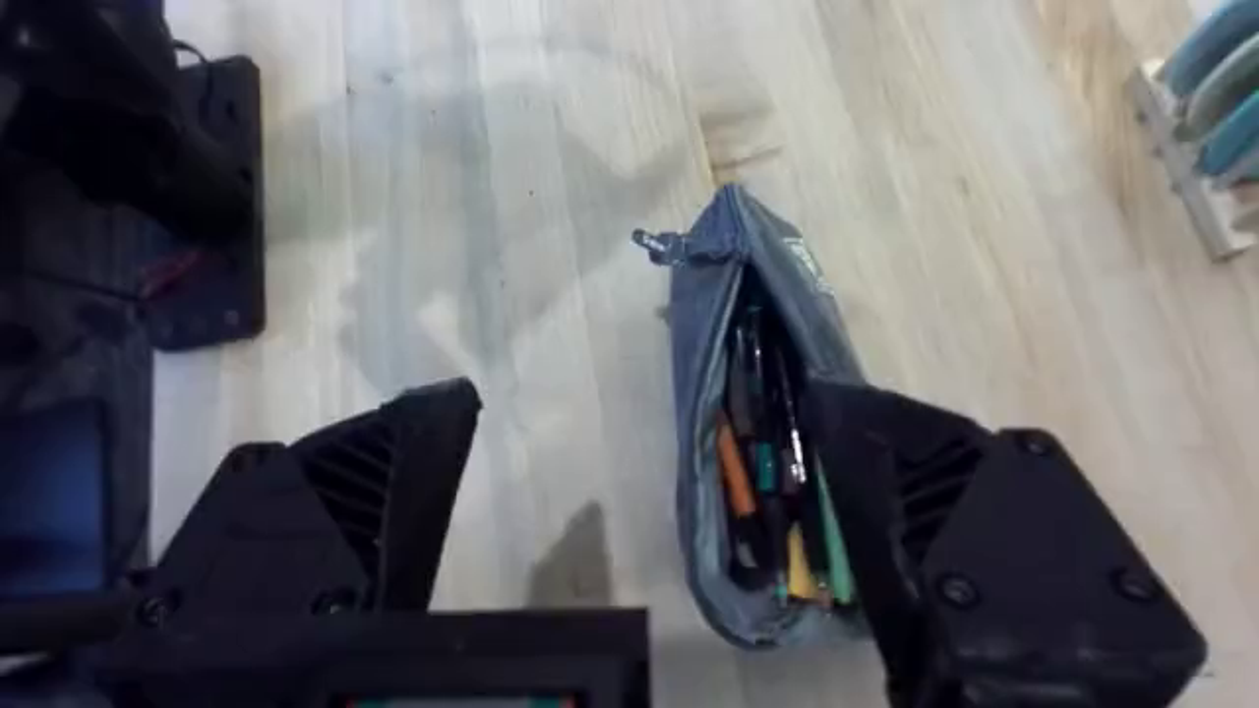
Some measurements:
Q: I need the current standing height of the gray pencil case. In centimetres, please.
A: 9.7 centimeters
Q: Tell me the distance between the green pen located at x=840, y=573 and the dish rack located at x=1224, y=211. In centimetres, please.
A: 29.7 centimeters
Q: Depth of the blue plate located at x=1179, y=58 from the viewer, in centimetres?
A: 39.1 centimeters
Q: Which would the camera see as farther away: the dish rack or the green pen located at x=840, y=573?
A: the dish rack
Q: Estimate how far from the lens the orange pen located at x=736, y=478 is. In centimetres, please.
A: 36.4 centimeters
